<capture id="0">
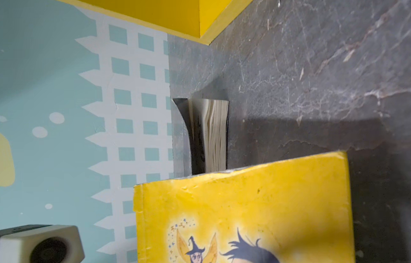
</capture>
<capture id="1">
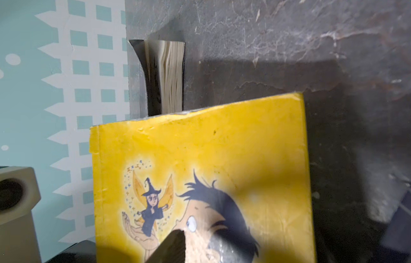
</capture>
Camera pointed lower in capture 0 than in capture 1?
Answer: No.
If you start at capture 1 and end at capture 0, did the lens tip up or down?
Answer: Up.
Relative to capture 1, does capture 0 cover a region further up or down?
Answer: Up.
